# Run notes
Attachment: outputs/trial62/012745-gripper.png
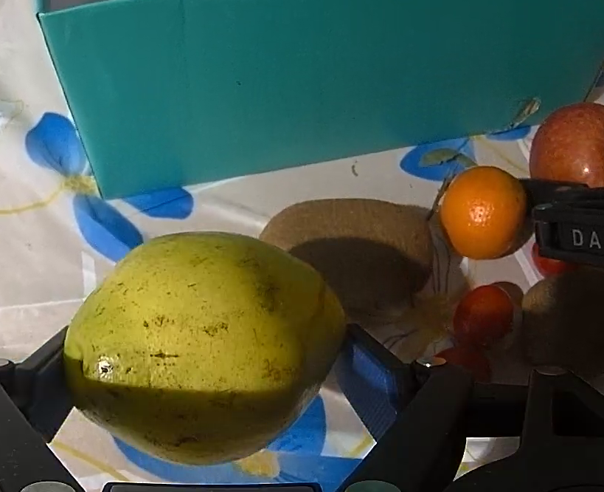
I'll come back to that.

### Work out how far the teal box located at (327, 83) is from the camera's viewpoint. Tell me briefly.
0.226m from the camera.

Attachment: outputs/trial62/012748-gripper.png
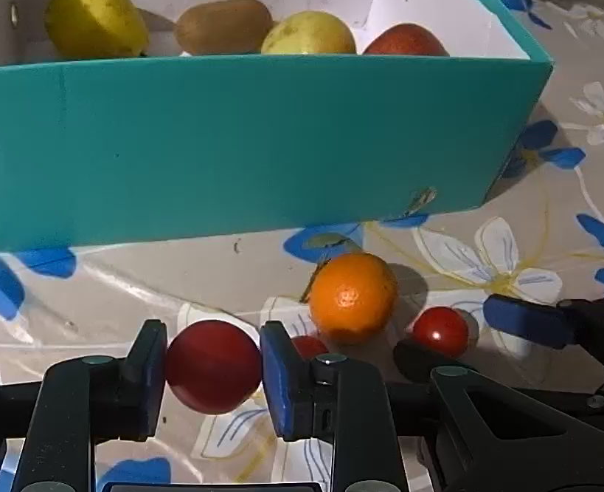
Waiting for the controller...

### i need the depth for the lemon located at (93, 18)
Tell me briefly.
Around 0.310m.

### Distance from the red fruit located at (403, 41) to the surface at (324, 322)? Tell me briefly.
Straight line: 0.182m.

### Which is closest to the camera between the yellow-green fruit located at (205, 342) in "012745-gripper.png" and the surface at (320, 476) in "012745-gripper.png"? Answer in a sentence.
That would be the yellow-green fruit located at (205, 342) in "012745-gripper.png".

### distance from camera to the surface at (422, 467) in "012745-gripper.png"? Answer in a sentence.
It's roughly 0.073m from the lens.

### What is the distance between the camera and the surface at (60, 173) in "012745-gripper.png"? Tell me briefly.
Estimated at 0.254m.

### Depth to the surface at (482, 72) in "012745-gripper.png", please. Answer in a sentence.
The camera is 0.247m from the surface at (482, 72) in "012745-gripper.png".

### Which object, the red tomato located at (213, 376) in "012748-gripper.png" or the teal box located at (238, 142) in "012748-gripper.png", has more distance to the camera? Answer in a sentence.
I think the teal box.

